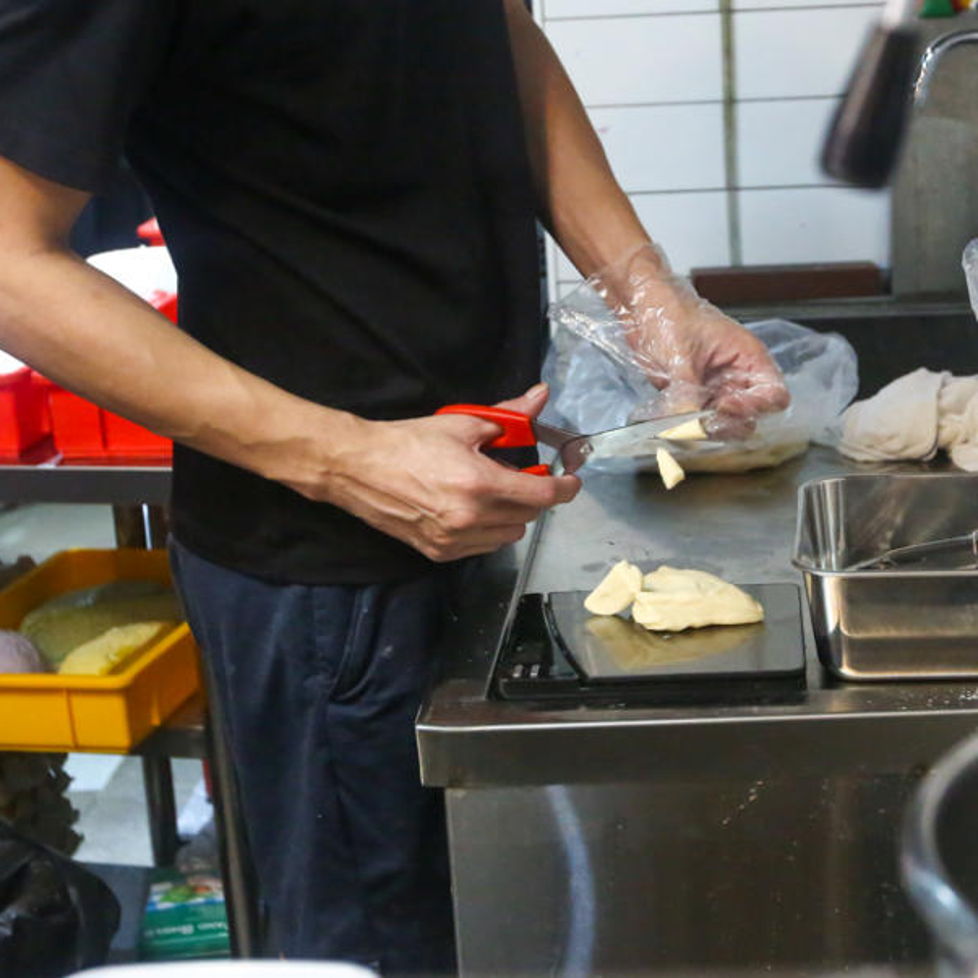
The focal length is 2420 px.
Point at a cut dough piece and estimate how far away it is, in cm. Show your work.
Location: (664, 646)
Edge pixels: (599, 643), (761, 630)
Size in pixels = √((761 - 599)² + (643 - 630)²) = 163 px
True size ≈ 12.8 cm
Depth = focal length · true size / size in pixels = 2420 · 12.8 / 163 = 190.0 cm
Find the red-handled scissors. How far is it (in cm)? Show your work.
Location: (571, 440)
Edge pixels: (438, 411), (711, 414)
Size in pixels = √((711 - 438)² + (414 - 411)²) = 273 px
True size ≈ 23.2 cm
Depth = focal length · true size / size in pixels = 2420 · 23.2 / 273 = 205.7 cm
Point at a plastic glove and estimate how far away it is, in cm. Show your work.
Location: (690, 344)
Edge pixels: (612, 265), (759, 414)
Size in pixels = √((759 - 612)² + (414 - 265)²) = 209 px
True size ≈ 18.9 cm
Depth = focal length · true size / size in pixels = 2420 · 18.9 / 209 = 218.8 cm
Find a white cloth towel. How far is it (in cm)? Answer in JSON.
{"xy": [923, 420], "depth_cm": 246.3}
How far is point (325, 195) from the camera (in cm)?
195.1
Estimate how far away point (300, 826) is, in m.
2.06
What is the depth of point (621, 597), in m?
1.97
